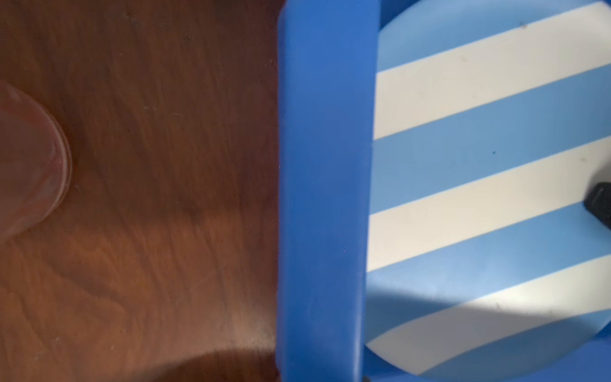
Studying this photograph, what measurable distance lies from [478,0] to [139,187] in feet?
0.600

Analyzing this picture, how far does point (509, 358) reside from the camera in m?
0.167

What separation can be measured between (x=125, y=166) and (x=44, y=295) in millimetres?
65

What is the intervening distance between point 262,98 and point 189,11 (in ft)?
0.150

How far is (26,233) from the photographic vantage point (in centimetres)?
14.4

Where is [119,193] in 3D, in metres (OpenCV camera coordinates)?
(-0.084, 0.002, 0.150)

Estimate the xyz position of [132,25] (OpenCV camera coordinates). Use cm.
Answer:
(-7.4, -6.6, 14.6)

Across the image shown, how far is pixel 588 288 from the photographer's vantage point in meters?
0.163

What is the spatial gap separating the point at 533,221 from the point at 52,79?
0.797ft

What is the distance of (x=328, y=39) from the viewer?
67 mm

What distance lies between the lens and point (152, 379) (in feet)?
0.516

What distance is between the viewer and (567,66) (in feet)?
0.501

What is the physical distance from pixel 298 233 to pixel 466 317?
0.148 m

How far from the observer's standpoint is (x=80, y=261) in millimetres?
148

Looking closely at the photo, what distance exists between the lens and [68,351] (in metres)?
0.150

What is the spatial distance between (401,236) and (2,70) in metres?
0.187

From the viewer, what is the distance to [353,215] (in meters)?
0.068

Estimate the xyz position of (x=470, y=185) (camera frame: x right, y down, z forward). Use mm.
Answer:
(91, -2, 161)
